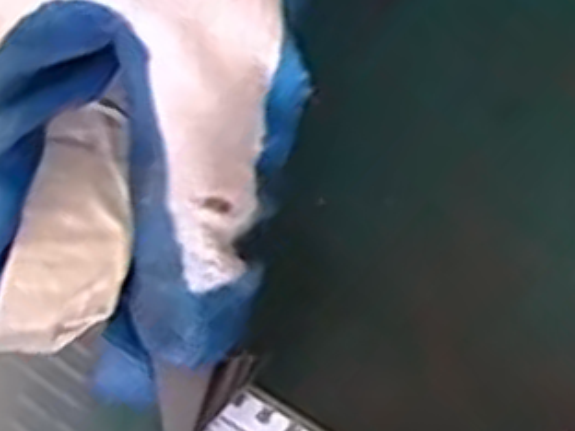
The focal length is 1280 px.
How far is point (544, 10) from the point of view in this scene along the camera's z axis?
0.296 meters

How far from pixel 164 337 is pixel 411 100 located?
9.2cm

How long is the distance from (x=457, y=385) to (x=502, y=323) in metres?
0.017

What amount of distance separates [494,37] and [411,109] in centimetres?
2.7

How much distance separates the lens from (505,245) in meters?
0.276

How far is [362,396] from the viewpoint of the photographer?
264 mm

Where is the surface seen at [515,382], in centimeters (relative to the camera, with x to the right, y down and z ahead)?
(4.7, 3.5, 26.6)

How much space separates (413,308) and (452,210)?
0.024 metres

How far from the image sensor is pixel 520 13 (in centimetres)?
29.6

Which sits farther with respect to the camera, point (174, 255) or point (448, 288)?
point (448, 288)

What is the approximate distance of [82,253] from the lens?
0.220 meters

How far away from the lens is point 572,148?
0.284m

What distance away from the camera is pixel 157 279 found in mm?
218

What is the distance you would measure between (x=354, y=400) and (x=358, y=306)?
20mm

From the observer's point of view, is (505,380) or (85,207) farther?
(505,380)

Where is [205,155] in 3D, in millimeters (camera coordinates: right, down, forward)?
(-14, -10, 213)

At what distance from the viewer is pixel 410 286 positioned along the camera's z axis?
0.896 ft

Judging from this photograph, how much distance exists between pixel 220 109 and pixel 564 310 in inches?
3.86

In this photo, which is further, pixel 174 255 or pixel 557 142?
pixel 557 142

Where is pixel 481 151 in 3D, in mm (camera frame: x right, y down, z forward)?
(43, -14, 283)

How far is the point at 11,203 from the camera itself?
0.718ft
